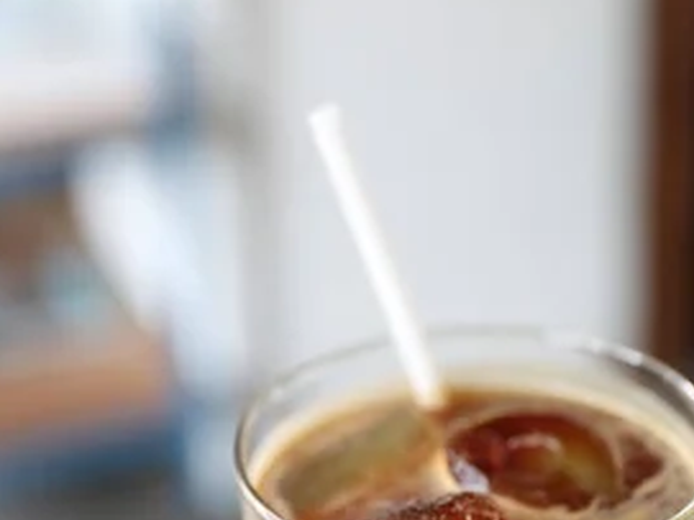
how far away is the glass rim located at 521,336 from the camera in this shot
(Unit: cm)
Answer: 51.7cm
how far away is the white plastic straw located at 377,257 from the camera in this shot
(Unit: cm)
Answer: 48.7cm
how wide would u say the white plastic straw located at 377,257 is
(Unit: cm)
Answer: 0.5cm
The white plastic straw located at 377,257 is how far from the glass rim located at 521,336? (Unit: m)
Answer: 0.043m
